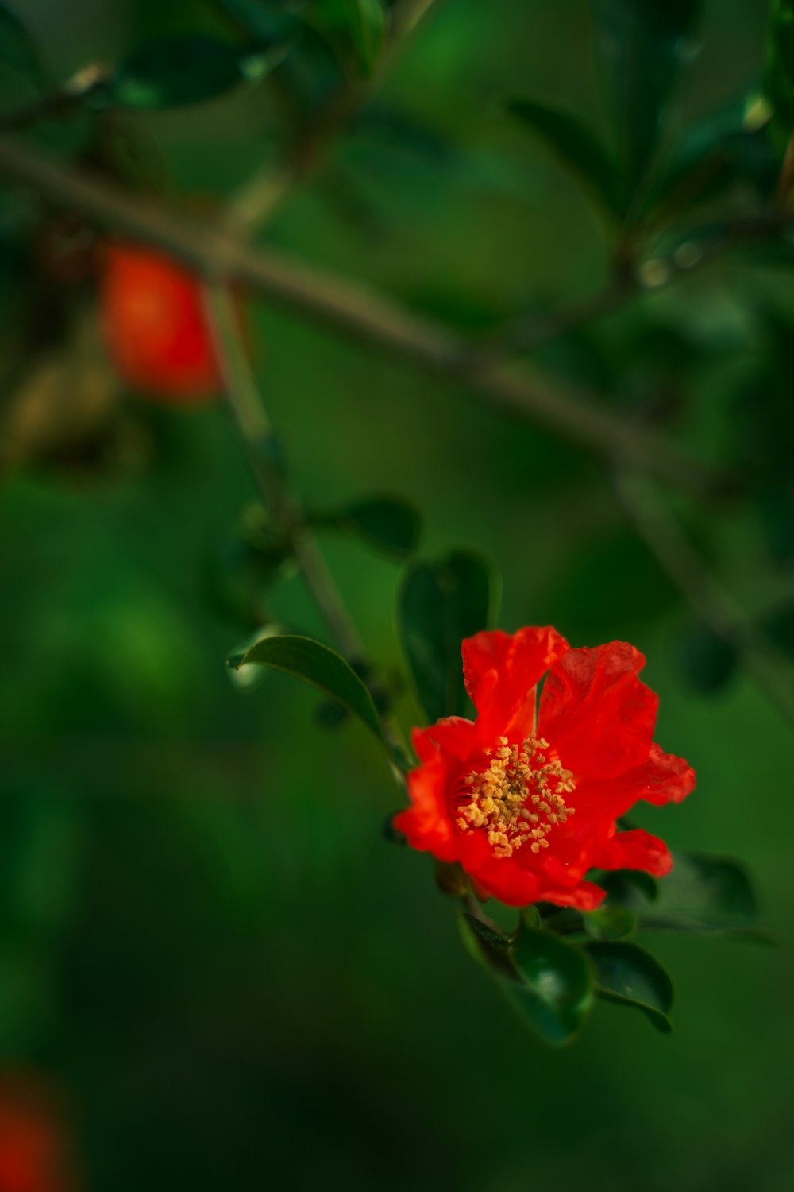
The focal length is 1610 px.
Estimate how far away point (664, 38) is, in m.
0.314
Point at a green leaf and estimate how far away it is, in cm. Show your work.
Pixel: (444, 625)
Opposite edges: (429, 719), (456, 551)
Size in pixels = sqrt((456 - 429)^2 + (719 - 551)^2) = 170 px
True size: about 3.0 cm
Distance = focal length * true size / size in pixels = 1610 * 3.0 / 170 = 28.4 cm
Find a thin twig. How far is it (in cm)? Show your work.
Pixel: (279, 489)
Opposite edges: (207, 281), (400, 779)
Size in pixels = sqrt((400 - 207)^2 + (779 - 281)^2) = 534 px
True size: about 10.8 cm
Distance = focal length * true size / size in pixels = 1610 * 10.8 / 534 = 32.6 cm
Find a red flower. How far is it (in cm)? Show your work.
Pixel: (541, 770)
Opposite edges: (479, 892), (610, 641)
Size in pixels = sqrt((610 - 479)^2 + (892 - 641)^2) = 283 px
True size: about 4.5 cm
Distance = focal length * true size / size in pixels = 1610 * 4.5 / 283 = 25.6 cm
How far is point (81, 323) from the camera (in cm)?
41.7
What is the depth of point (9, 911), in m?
0.446
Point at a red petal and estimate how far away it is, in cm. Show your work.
Pixel: (599, 710)
Opposite edges: (595, 648), (603, 777)
Size in pixels = sqrt((603 - 595)^2 + (777 - 648)^2) = 129 px
True size: about 2.1 cm
Distance = focal length * true size / size in pixels = 1610 * 2.1 / 129 = 26.2 cm
